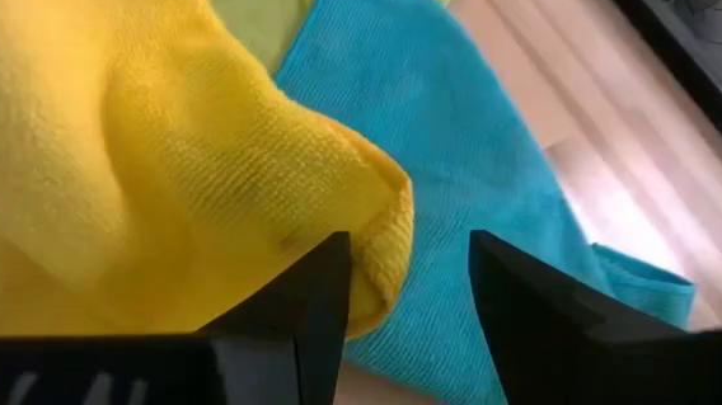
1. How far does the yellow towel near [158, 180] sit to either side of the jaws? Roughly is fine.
8 cm to the left
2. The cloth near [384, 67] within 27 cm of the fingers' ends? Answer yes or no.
Yes
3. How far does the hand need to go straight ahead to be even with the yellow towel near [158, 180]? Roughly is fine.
3 cm
